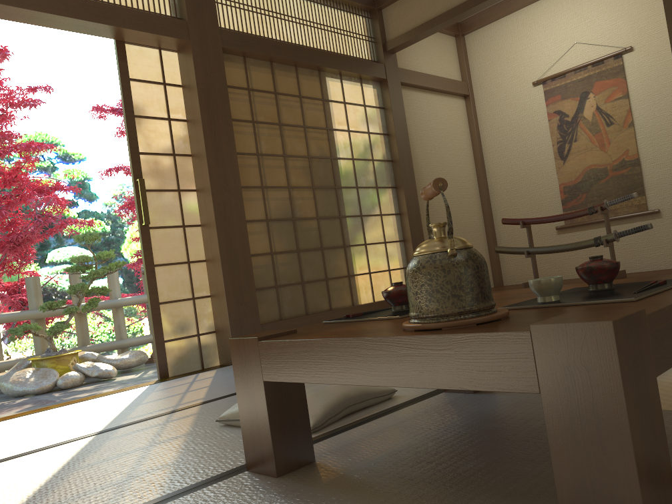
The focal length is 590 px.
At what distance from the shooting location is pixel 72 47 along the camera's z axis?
9.87 metres

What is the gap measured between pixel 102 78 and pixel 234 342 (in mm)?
9816

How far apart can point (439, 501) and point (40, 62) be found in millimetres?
10384

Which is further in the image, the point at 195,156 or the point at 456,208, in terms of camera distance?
the point at 456,208

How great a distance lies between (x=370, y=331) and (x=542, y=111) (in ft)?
17.3

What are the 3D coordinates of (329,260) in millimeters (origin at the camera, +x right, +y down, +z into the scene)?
(-54, 65, 4800)

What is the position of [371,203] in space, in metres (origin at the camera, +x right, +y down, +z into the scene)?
(0.31, -0.43, 5.24)

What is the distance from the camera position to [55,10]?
3455 mm

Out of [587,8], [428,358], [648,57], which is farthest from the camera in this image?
[587,8]

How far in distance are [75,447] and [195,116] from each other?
2.55 m

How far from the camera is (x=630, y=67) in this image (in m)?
5.30

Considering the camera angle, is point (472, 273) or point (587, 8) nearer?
point (472, 273)

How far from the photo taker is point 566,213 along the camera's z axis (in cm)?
497

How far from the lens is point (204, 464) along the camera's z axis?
1673 mm

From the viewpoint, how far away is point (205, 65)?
162 inches

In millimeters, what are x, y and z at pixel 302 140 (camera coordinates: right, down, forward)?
(-269, -898, 4772)

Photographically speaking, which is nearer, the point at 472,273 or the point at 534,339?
the point at 534,339

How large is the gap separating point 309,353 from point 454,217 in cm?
490

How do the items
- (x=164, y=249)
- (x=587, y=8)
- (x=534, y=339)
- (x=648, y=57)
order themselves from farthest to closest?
(x=587, y=8)
(x=648, y=57)
(x=164, y=249)
(x=534, y=339)

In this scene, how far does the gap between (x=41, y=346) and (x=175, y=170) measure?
9.26 ft

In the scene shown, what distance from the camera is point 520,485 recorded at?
1193mm

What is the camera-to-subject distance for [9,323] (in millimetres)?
6907

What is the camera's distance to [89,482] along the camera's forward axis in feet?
5.42
